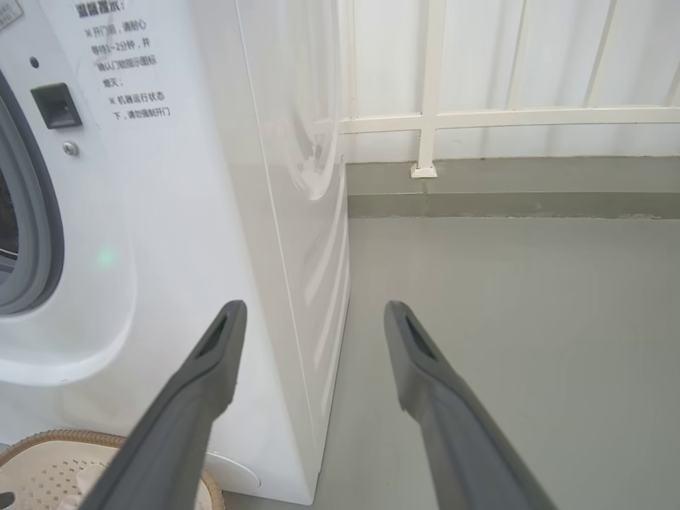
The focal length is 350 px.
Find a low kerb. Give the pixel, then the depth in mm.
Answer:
[559, 187], 937 mm

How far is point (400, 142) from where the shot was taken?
1.036 m

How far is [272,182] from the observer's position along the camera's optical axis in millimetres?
207

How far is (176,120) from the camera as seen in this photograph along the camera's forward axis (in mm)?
143

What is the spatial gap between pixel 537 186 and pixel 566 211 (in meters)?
0.094

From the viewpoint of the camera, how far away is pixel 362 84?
3.196ft

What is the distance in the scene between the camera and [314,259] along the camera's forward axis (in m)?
0.345

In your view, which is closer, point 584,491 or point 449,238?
point 584,491

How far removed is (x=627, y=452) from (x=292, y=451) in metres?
0.428

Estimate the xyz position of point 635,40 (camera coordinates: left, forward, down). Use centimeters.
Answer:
(-71.6, 87.2, -51.9)

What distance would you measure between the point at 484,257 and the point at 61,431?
2.632 feet

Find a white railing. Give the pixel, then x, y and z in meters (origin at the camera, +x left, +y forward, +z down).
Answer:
[524, 117], at (-0.456, 0.906, -0.342)

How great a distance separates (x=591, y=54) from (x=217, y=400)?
1176 millimetres

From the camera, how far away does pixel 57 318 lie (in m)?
0.269

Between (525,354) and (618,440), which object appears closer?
(618,440)

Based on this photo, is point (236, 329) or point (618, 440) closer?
point (236, 329)

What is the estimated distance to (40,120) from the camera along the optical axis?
168 millimetres

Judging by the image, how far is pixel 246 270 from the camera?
18.7 cm

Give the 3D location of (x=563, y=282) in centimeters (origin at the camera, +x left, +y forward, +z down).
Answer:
(-43.8, 72.7, 5.4)
